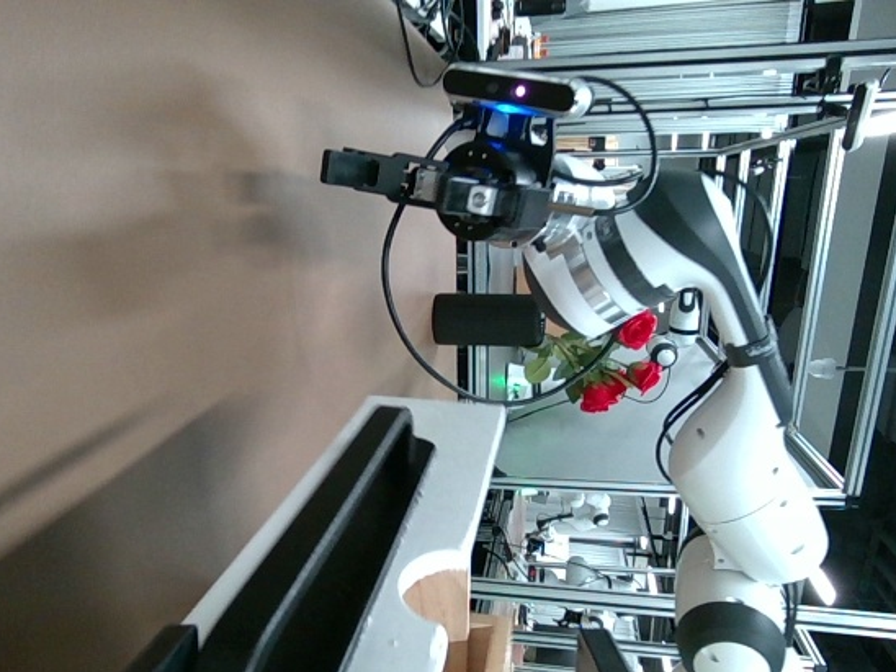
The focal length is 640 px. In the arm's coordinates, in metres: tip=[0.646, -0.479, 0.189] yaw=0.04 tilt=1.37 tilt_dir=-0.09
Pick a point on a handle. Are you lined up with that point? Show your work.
Handle: pixel (319, 607)
Spot straight below the gripper: (331, 632)
Error right in the image ≈ 0.006 m
Error up in the image ≈ 0.004 m
Image right, in the arm's axes = (cos(yaw), sin(yaw)) = (cos(0.04), sin(0.04)) = (0.999, 0.040)
Image up, in the arm's axes = (-sin(yaw), cos(yaw)) = (-0.040, 0.999)
Move = error right · image right + error up · image up = 0.006 · (0.999, 0.040) + 0.004 · (-0.040, 0.999) = (0.006, 0.004) m
New position = tip + move = (0.646, -0.479) + (0.006, 0.004) = (0.652, -0.475) m
Length of the move = √(0.006² + 0.004²) = 0.007 m
Lined up (within 0.02 m)? 0.007 < 0.02, so yes
